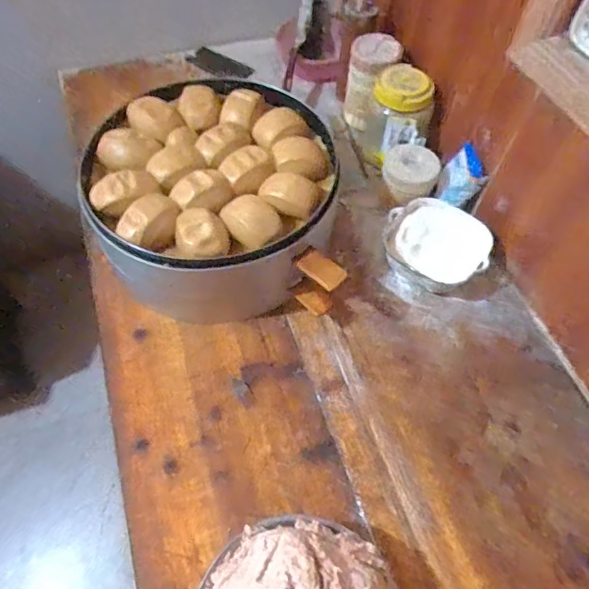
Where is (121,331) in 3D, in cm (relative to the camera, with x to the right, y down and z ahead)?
(-31.6, 6.8, 87.3)

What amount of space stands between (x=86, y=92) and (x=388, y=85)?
0.662m

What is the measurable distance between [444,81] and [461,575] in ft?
2.939

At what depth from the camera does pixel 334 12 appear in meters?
1.209

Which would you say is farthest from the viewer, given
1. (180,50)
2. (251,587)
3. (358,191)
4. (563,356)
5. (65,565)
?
(65,565)

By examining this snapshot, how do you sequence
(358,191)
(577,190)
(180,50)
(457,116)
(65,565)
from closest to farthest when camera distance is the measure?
(577,190) < (457,116) < (358,191) < (180,50) < (65,565)

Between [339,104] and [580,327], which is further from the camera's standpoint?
[339,104]

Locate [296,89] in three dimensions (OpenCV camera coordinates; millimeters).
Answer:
(4, -508, 1183)

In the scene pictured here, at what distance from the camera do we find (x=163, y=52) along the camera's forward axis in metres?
1.166

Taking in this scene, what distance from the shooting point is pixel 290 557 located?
1.764 feet

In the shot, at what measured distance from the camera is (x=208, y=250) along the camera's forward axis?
2.440 ft

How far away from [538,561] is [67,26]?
4.075ft

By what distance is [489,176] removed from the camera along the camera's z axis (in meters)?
0.926

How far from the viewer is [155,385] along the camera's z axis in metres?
0.819

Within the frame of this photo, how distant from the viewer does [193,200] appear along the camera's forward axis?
2.517 feet

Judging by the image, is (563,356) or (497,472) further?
(563,356)

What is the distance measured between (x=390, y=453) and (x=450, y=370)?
18.7 centimetres

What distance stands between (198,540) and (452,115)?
912 mm

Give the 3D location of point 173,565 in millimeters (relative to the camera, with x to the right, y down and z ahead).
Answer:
(-172, 386, 677)

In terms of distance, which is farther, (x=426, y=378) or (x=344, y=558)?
(x=426, y=378)

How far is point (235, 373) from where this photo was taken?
824mm

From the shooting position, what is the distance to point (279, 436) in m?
0.774

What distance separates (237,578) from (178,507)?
19.7 centimetres
